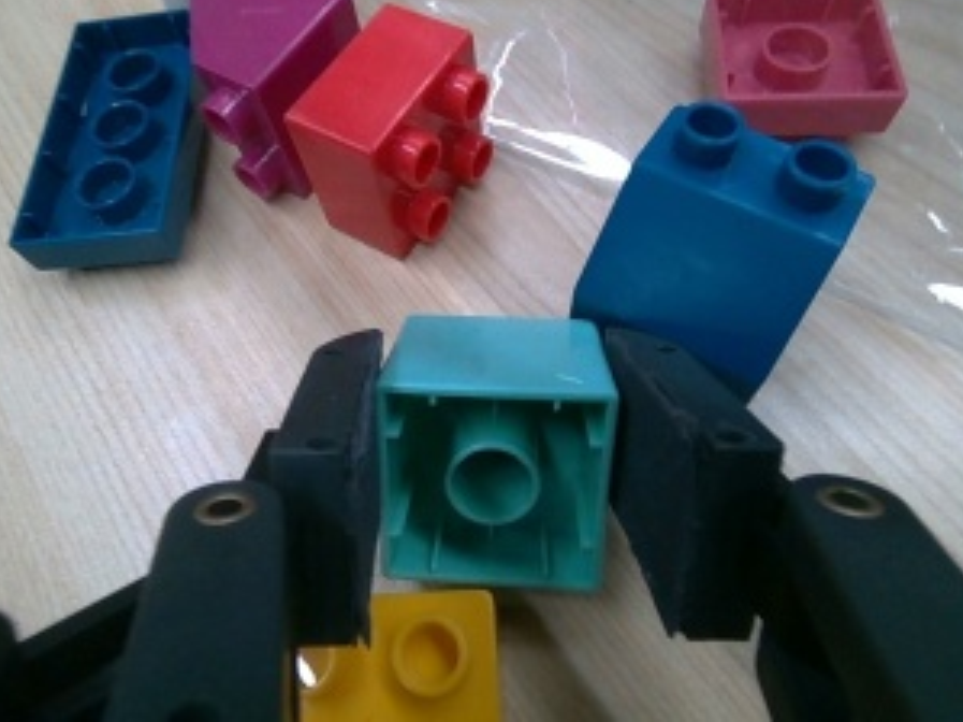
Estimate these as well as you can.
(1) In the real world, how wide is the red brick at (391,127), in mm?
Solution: Close to 40mm.
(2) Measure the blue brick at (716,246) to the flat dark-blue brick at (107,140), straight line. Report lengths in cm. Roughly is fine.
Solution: roughly 13cm
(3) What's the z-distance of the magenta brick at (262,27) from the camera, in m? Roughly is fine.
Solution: The magenta brick at (262,27) sits about 0.13m away.
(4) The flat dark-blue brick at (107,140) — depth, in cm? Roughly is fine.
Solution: The depth is 15cm.
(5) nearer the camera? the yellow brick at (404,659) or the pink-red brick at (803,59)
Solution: The yellow brick, it seems.
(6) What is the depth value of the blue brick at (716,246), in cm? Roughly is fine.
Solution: Depth: 10cm.
